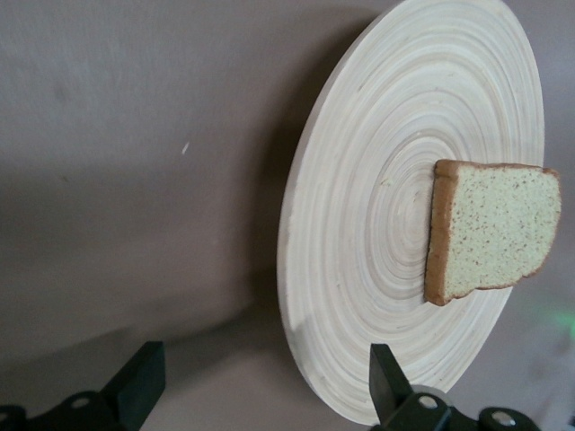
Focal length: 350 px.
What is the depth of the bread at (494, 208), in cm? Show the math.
Physical size: about 10.8 cm
Endpoints: (488, 289), (499, 163)
Size in the image = sqrt((499 - 488)^2 + (289 - 163)^2) = 126 px
Depth = focal length * physical size / size in the image = 350 * 10.8 / 126 = 30.0 cm
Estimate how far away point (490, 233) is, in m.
0.28
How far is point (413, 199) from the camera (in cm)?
25.5
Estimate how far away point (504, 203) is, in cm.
27.6
